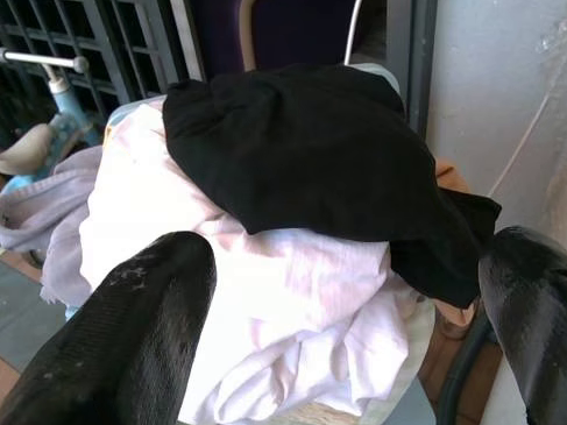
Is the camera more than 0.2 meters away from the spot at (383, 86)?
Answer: Yes.
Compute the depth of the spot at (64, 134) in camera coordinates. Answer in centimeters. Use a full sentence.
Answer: Seen from the camera, the spot at (64, 134) lies at a depth of 145.7 centimeters.
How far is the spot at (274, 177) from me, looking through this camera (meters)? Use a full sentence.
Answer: The camera is separated from the spot at (274, 177) by 0.265 meters.
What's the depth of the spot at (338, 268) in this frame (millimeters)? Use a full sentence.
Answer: From the viewpoint of this photo, the spot at (338, 268) is 264 millimeters away.
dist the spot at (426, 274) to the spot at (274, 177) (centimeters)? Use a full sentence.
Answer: The distance from the spot at (426, 274) to the spot at (274, 177) is 12.3 centimeters.
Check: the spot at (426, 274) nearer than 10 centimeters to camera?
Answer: No.
